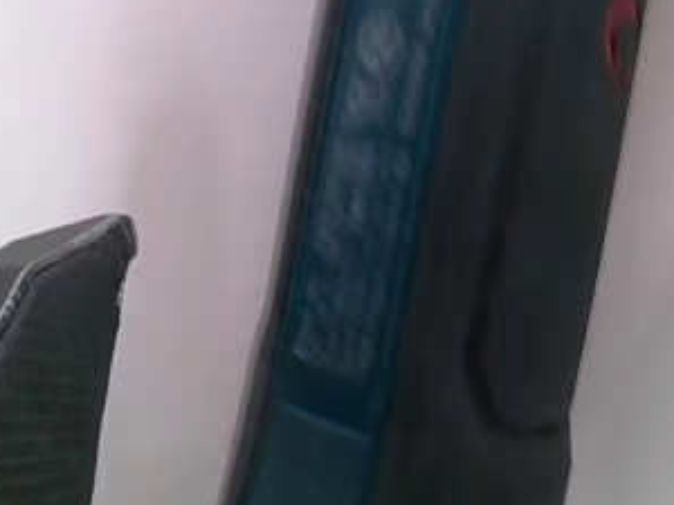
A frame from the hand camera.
Give the depth of the surface at (374, 290) relative to the camera. Report lengths in centimetres. A rough figure will do. Digits only. -> 9
How far do you reckon the surface at (639, 14) is from the surface at (311, 259)? Report lengths in centimetres. A rough figure will do. Digits only. -> 5
If you measured straight from the surface at (374, 290) to the surface at (526, 393) with a ruler, what would you get? Report lengths in centimetres. A rough figure will do. Digits only. -> 2
depth of the surface at (311, 259)
Report lengths in centimetres. A rough figure will do. Digits only. -> 9
Tell me the distance from the viewpoint to the surface at (511, 434). Report lengths in centimetres. A rough figure will do. Digits only. -> 10
